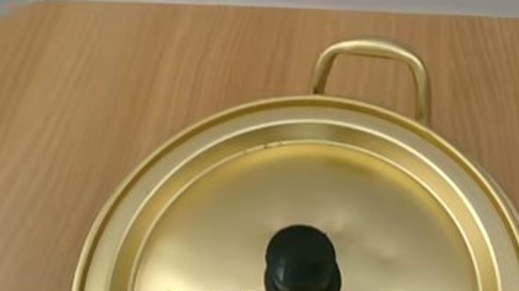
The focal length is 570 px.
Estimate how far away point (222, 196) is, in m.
0.232
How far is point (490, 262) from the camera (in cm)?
21.5
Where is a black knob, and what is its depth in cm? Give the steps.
Position in the image: (303, 274)
Edges: (266, 271), (338, 271)
Apparent size = 338 - 266 = 72 px
Actual size ≈ 2.4 cm
Distance = focal length × actual size / apparent size = 570 × 2.4 / 72 = 19.0 cm
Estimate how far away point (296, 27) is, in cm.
38.0
